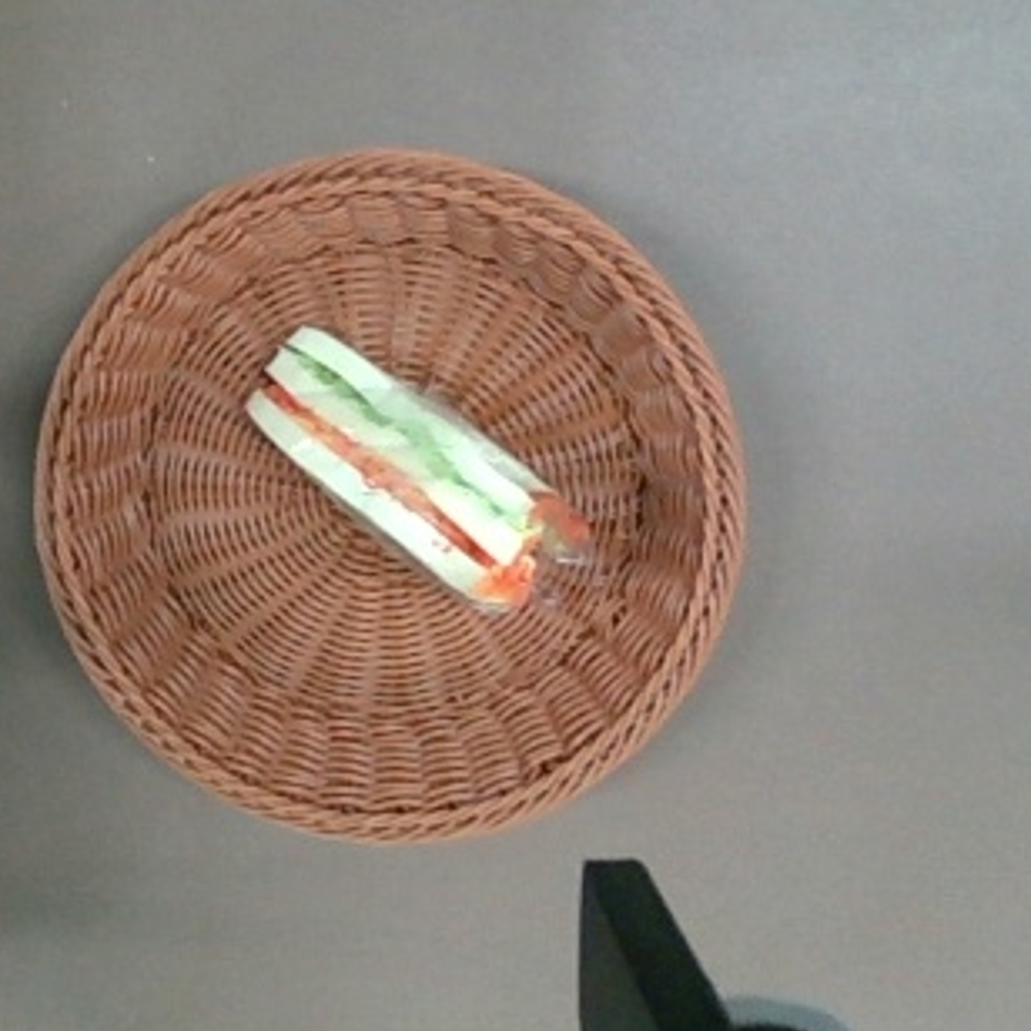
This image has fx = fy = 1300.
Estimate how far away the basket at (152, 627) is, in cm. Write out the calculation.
True size ≈ 29.2 cm
Edges: (35, 497), (744, 497)
Size in the image = 744 − 35 = 709 px
Depth = focal length × true size / size in the image = 1300 × 29.2 / 709 = 53.5 cm
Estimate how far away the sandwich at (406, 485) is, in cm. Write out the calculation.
True size ≈ 5.4 cm
Edges: (373, 530), (460, 416)
Size in the image = √((460 − 373)² + (530 − 416)²) = 143 px
Depth = focal length × true size / size in the image = 1300 × 5.4 / 143 = 49.1 cm
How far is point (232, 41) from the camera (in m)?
0.557
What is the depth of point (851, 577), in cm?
58.5
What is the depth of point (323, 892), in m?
0.633
